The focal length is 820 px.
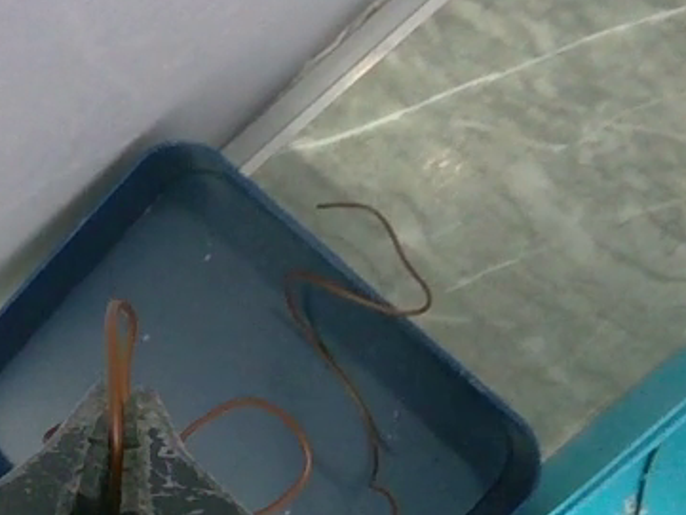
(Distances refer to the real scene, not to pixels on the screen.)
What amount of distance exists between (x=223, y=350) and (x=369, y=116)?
118mm

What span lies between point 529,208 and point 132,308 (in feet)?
0.558

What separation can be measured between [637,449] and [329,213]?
0.482 feet

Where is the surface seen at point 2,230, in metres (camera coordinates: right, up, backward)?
(-0.120, 0.010, -0.275)

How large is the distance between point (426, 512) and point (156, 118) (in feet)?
0.623

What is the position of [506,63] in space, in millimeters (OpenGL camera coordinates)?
(65, 81, -372)

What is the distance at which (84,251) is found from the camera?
326 mm

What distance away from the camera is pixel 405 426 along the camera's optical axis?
1.137ft

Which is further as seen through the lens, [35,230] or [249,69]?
[249,69]

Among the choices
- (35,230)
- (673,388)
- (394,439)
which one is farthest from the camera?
(394,439)

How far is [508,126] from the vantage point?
368 millimetres

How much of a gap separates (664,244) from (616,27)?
0.301ft

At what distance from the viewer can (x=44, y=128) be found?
9.43 inches

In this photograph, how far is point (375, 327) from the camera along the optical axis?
1.086 ft

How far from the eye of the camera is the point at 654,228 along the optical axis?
363 mm

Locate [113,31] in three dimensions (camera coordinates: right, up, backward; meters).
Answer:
(-0.065, 0.064, -0.228)

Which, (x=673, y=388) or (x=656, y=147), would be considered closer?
(x=673, y=388)

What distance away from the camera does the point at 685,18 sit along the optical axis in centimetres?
37.6

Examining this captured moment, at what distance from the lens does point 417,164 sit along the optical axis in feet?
1.196

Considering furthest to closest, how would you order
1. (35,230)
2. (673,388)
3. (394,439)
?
1. (394,439)
2. (673,388)
3. (35,230)

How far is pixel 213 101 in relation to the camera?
33.2 cm

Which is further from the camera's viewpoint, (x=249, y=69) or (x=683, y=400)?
(x=249, y=69)

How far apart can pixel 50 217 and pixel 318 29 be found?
0.460 ft
